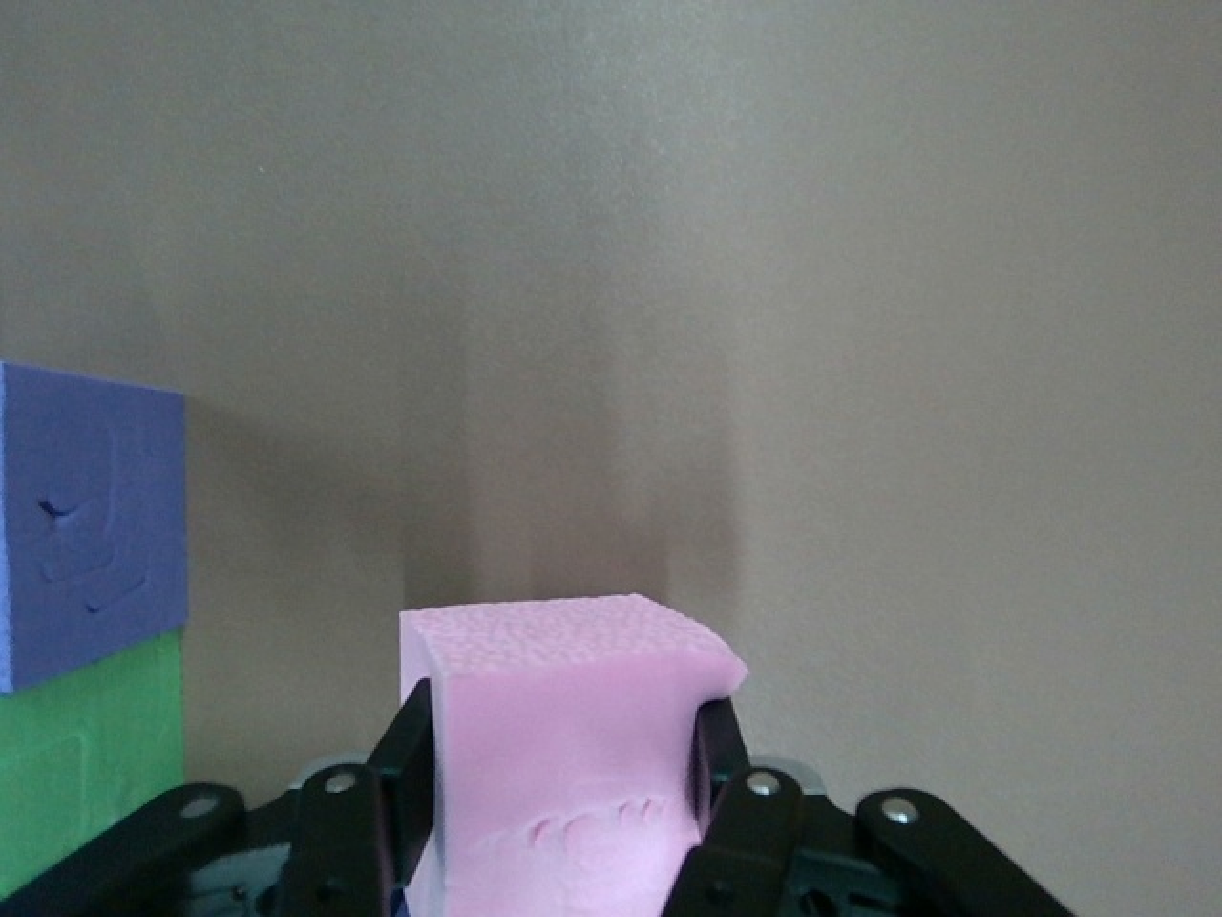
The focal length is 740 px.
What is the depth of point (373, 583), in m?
0.193
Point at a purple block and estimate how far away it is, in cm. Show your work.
Position in the image: (90, 447)
Edges: (93, 381), (93, 660)
Apparent size = 660 - 381 = 279 px
Actual size: about 5.9 cm
Depth = focal length * actual size / apparent size = 740 * 5.9 / 279 = 15.6 cm
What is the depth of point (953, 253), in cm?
20.2
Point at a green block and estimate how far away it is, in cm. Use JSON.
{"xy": [90, 740], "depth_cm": 15.7}
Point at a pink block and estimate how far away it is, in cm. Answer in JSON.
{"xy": [566, 698], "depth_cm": 13.3}
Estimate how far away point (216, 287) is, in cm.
19.1
